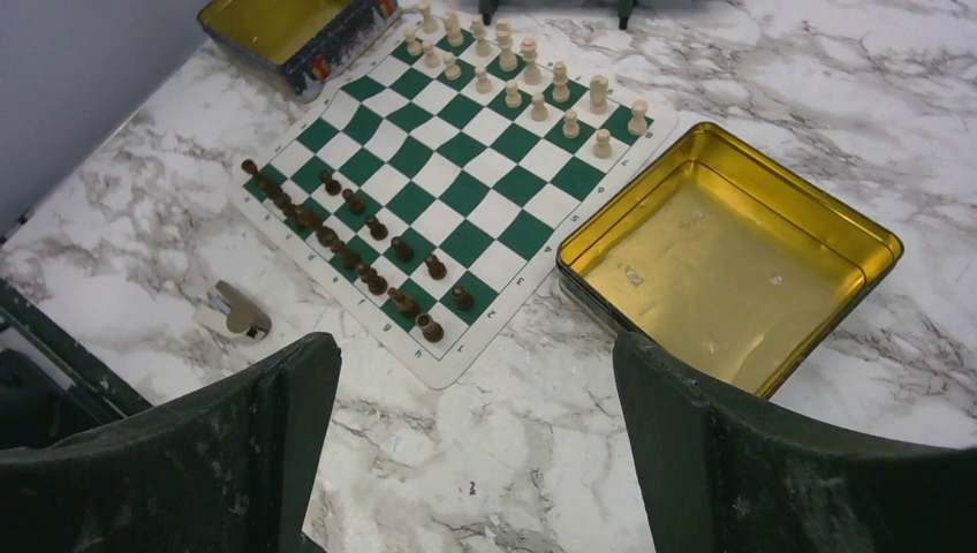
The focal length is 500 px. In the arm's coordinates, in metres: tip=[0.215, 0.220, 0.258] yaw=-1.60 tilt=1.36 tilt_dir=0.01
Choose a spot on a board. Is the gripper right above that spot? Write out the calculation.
Board: pixel (469, 175)
Going straight down, the gripper lands at: (542, 459)
Error right in the picture: about -0.055 m
Error up in the picture: about 0.255 m
Picture right, in the arm's axes = (cos(yaw), sin(yaw)) = (cos(-1.60), sin(-1.60)) = (-0.029, -1.000)
Picture up, in the arm's axes = (-sin(yaw), cos(yaw)) = (1.000, -0.029)
Move = error right * picture right + error up * picture up = -0.055 * (-0.029, -1.000) + 0.255 * (1.000, -0.029) = (0.257, 0.048) m
Target = tip + move = (0.215, 0.220) + (0.257, 0.048) = (0.472, 0.268) m
Length of the move = sqrt(0.257^2 + 0.048^2) = 0.261 m
Lined up (within 0.02 m)? 0.261 >= 0.02, so no
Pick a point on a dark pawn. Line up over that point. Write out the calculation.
Dark pawn: pixel (462, 296)
Going straight down, the gripper lands at: (542, 459)
Error right in the picture: about -0.056 m
Error up in the picture: about 0.121 m
Picture right, in the arm's axes = (cos(yaw), sin(yaw)) = (cos(-1.60), sin(-1.60)) = (-0.029, -1.000)
Picture up, in the arm's axes = (-sin(yaw), cos(yaw)) = (1.000, -0.029)
Move = error right * picture right + error up * picture up = -0.056 * (-0.029, -1.000) + 0.121 * (1.000, -0.029) = (0.123, 0.052) m
Target = tip + move = (0.215, 0.220) + (0.123, 0.052) = (0.338, 0.272) m
Length of the move = sqrt(0.123^2 + 0.052^2) = 0.134 m
Lined up already (within 0.02 m)? 0.134 >= 0.02, so no
